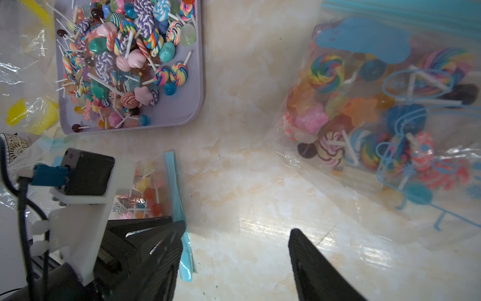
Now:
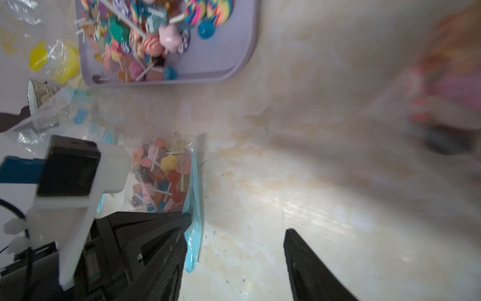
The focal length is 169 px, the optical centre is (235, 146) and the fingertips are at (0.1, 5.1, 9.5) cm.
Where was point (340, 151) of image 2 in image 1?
[264, 165]
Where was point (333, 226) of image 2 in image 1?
[270, 219]
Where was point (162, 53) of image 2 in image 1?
[137, 106]
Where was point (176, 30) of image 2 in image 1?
[147, 90]
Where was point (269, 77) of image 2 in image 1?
[216, 119]
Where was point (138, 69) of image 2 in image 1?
[117, 118]
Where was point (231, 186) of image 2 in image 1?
[199, 204]
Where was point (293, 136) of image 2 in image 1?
[236, 158]
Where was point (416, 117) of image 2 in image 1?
[290, 139]
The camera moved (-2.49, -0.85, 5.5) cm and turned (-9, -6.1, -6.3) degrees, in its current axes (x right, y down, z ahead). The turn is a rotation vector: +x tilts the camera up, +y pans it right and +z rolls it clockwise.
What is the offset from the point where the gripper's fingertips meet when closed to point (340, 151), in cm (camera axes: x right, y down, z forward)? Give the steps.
In image 1: (264, 165)
Lens distortion: small
With the camera's turn undone = (264, 165) rotated by (9, 6.1, 6.3) degrees = (282, 143)
Shift in x = 282 - 340 = -58 px
Pixels from centre = 282 - 235 = 47 px
Depth = (focal length · move right - pixels from centre · move ahead) / shift = (169 · (-2.49) - 47 · 5.5) / (-58) = (-420.81 - 258.5) / (-58) = -679.31 / (-58) = 11.7 cm
Right of the camera = (x - centre x) · depth / focal length = (340 - 235) · 11.7 / 169 = 7.3 cm
Down from the camera = (y - centre y) · depth / focal length = (151 - 146) · 11.7 / 169 = 0.3 cm
From the fingertips = (right, down, depth) - fingertips = (7.3, 0.3, 11.7) - (0.1, 5.1, 9.5) = (7.2, -4.8, 2.2) cm
If I closed now, would that point be between the fingertips? no
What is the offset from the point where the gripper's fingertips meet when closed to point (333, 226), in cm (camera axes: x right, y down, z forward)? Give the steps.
In image 1: (270, 219)
Lens distortion: small
With the camera's turn undone = (270, 219) rotated by (9, 6.1, 6.3) degrees = (280, 195)
Shift in x = 280 - 333 = -53 px
Pixels from centre = 280 - 235 = 45 px
Depth = (focal length · move right - pixels from centre · move ahead) / shift = (169 · (-2.49) - 45 · 5.5) / (-53) = (-420.81 - 247.5) / (-53) = -668.31 / (-53) = 12.6 cm
Right of the camera ≈ 7.4 cm
Down from the camera ≈ 5.7 cm
From the fingertips = (right, down, depth) - fingertips = (7.4, 5.7, 12.6) - (0.1, 5.1, 9.5) = (7.3, 0.6, 3.1) cm
If I closed now, would that point be between the fingertips? no
